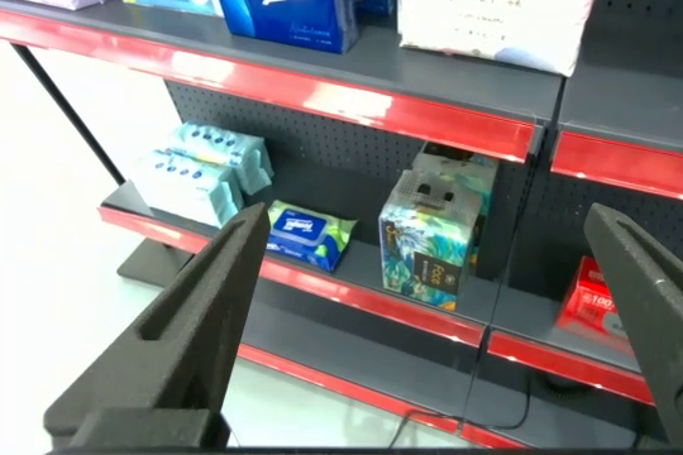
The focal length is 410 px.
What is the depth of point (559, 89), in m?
0.442
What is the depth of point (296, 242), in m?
0.754
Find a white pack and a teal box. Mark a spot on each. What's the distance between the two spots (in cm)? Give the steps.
White pack: at (519, 32), depth ≈ 42.9 cm
Teal box: at (431, 207), depth ≈ 60.5 cm
Gap in the image plane ≈ 19.0 cm
Depth gap = 60.5 - 42.9 = 17.6 cm
Straight-line distance = sqrt(gap in the image plane^2 + depth gap^2) = sqrt(19.0^2 + 17.6^2) = 25.9 cm
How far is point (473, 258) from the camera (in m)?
0.759
